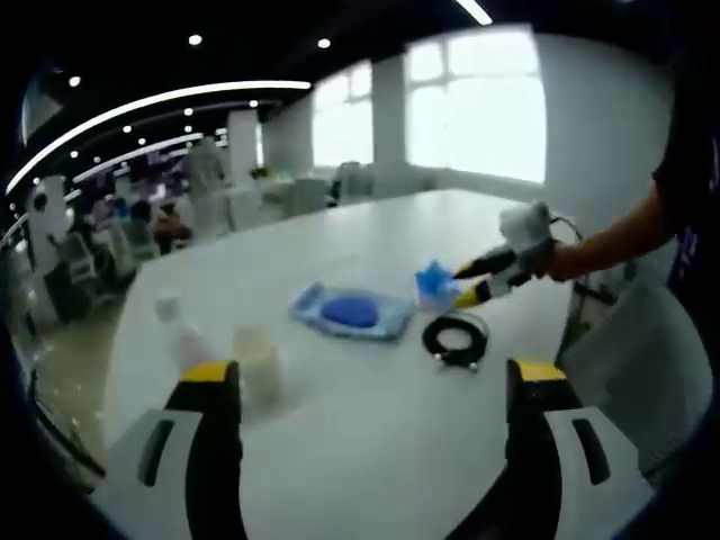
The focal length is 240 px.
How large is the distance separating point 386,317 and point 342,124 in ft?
13.184

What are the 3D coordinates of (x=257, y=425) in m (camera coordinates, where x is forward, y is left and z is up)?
(0.223, 0.140, -0.201)

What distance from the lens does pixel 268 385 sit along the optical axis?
0.829 ft

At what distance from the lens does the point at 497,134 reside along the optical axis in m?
1.928

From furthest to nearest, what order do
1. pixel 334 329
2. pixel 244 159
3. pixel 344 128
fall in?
pixel 244 159
pixel 344 128
pixel 334 329

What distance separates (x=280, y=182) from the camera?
3.135 metres

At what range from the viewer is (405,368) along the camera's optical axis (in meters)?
0.321

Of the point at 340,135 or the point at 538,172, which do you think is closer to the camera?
the point at 538,172

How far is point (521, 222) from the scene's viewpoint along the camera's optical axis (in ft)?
0.875

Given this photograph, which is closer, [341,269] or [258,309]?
[258,309]

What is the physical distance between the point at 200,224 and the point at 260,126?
15.467 ft

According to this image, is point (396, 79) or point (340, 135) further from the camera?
point (340, 135)

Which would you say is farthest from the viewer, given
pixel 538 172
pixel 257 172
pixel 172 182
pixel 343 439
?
pixel 257 172

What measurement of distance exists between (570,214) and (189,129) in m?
7.139

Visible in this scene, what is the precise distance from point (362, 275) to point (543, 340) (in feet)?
1.419

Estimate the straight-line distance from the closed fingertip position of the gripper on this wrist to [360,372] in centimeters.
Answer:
21.9

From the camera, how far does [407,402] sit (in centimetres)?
26.8

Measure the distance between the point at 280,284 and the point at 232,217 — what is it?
2709 mm

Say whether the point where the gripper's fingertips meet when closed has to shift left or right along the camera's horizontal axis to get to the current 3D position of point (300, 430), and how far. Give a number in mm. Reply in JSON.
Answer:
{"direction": "left", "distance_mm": 79}

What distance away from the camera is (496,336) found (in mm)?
362

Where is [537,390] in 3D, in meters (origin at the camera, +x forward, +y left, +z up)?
(0.068, -0.067, -0.051)

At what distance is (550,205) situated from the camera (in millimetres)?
1763

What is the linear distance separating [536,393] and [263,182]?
3593 mm

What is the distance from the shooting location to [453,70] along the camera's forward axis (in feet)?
6.329

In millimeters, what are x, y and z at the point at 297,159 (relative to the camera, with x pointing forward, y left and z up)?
(4776, 1590, 2329)

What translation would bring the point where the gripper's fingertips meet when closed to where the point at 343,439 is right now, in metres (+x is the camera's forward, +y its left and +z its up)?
(0.096, 0.027, -0.150)

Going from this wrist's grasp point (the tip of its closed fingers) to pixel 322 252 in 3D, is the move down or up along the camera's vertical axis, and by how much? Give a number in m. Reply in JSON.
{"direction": "up", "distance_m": 0.086}
